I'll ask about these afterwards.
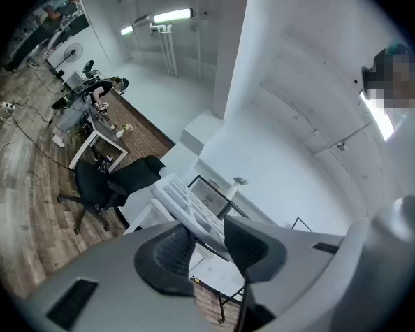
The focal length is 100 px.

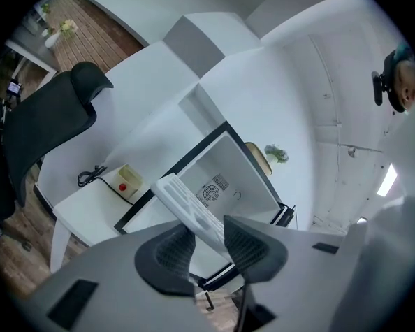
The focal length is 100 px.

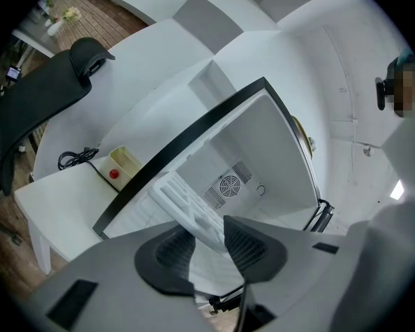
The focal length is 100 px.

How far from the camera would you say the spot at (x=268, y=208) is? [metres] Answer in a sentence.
It's 0.36m away.

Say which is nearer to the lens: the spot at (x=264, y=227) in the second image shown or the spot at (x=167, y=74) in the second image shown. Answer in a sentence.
It's the spot at (x=264, y=227) in the second image shown.

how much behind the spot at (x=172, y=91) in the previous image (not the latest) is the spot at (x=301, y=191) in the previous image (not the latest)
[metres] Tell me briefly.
0.79m behind.

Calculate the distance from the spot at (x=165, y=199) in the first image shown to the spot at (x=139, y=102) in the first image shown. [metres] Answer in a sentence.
The distance is about 2.58m.

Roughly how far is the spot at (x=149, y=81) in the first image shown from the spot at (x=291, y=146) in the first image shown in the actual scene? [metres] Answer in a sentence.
I'd say 3.52m.

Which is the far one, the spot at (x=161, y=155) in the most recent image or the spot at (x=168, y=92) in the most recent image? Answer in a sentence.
The farther one is the spot at (x=168, y=92) in the most recent image.

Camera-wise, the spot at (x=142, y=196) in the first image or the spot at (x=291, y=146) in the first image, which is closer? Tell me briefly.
The spot at (x=142, y=196) in the first image, it seems.

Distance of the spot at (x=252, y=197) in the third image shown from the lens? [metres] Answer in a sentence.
I'd say 0.39m.

